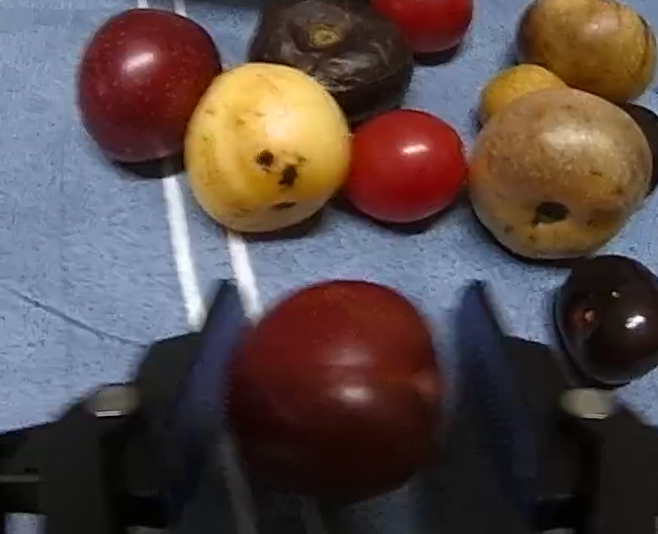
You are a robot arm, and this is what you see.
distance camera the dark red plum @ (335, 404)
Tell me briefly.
Roughly 0.092 meters from the viewpoint.
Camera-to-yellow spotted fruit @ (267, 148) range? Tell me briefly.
That's 0.114 meters.
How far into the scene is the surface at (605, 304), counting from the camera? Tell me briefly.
0.116 meters or so.
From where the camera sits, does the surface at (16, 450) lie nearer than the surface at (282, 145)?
yes
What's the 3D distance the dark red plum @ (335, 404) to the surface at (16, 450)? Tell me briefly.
They're about 0.052 meters apart.
